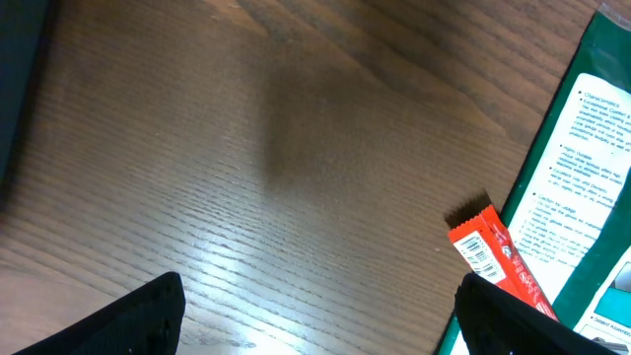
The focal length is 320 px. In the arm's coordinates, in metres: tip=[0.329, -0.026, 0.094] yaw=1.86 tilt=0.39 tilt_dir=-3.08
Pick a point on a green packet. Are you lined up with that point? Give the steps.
Green packet: at (566, 213)
Going straight down, the gripper lands at: (301, 220)
Error right in the picture ≈ 0.163 m
Error up in the picture ≈ 0.007 m
Picture right, in the arm's axes = (cos(yaw), sin(yaw)) = (cos(1.86), sin(1.86)) = (-0.285, 0.958)
Picture up, in the arm's axes = (-sin(yaw), cos(yaw)) = (-0.958, -0.285)
Move = error right · picture right + error up · picture up = 0.163 · (-0.285, 0.958) + 0.007 · (-0.958, -0.285) = (-0.053, 0.154) m
Goal = tip + move = (0.329, -0.026) + (-0.053, 0.154) = (0.276, 0.128) m
Length of the move = √((-0.053)² + 0.154²) = 0.163 m
Lined up (within 0.02 m)? 0.163 ≥ 0.02, so no
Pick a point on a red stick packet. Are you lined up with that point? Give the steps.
Red stick packet: at (480, 240)
Going straight down, the gripper lands at: (301, 220)
Error right in the picture ≈ 0.107 m
Error up in the picture ≈ -0.009 m
Picture right, in the arm's axes = (cos(yaw), sin(yaw)) = (cos(1.86), sin(1.86)) = (-0.285, 0.958)
Picture up, in the arm's axes = (-sin(yaw), cos(yaw)) = (-0.958, -0.285)
Move = error right · picture right + error up · picture up = 0.107 · (-0.285, 0.958) + (-0.009) · (-0.958, -0.285) = (-0.022, 0.105) m
Goal = tip + move = (0.329, -0.026) + (-0.022, 0.105) = (0.307, 0.079) m
Length of the move = √((-0.022)² + 0.105²) = 0.107 m
Lined up (within 0.02 m)? 0.107 ≥ 0.02, so no
